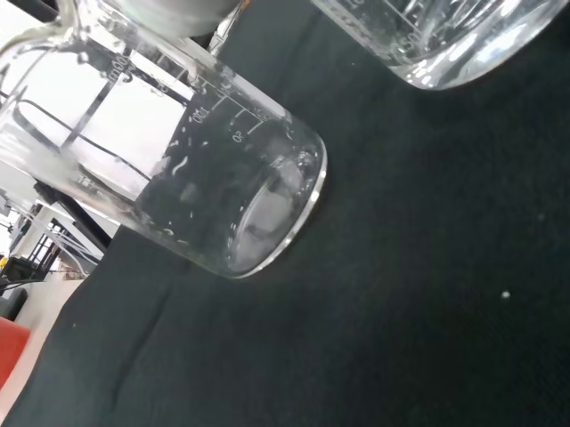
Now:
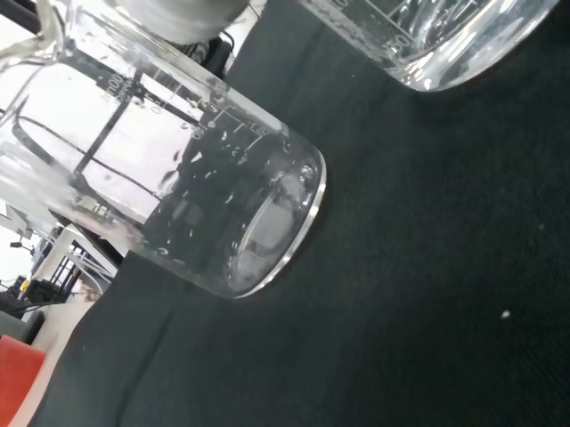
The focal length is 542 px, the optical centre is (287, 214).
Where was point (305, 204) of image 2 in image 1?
[304, 189]
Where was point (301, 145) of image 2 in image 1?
[302, 131]
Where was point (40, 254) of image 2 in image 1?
[18, 232]
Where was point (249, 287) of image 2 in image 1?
[249, 268]
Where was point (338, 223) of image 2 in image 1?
[340, 208]
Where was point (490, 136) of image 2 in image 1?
[491, 129]
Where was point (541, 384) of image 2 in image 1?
[539, 360]
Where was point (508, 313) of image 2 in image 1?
[508, 294]
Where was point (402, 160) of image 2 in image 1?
[403, 149]
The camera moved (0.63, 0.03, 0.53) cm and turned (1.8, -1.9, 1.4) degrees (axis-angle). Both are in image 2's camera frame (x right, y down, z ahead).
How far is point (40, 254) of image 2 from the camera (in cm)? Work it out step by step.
Same point in image 1: (18, 232)
Lens distortion: small
Without the rotation = (18, 232) rotated by (-1.8, 1.9, -1.4) degrees = (40, 255)
Shift in y = 255 - 254 = 1 px, too small to triangulate
Estimated depth ≈ 260.8 cm
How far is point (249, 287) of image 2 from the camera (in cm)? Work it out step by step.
Same point in image 1: (249, 268)
Lens distortion: small
Without the rotation = (249, 268) rotated by (-1.8, 1.9, -1.4) degrees = (268, 286)
Shift in x = 268 - 249 = 19 px
Pixels from centre = 268 - 287 = -19 px
Depth = (focal length · move right - pixels from centre · move ahead) / shift = (542 · 0.63 - (-19) · 0.53) / 19 = (341.46 - (-10.07)) / 19 = 351.53 / 19 = 18.5 cm
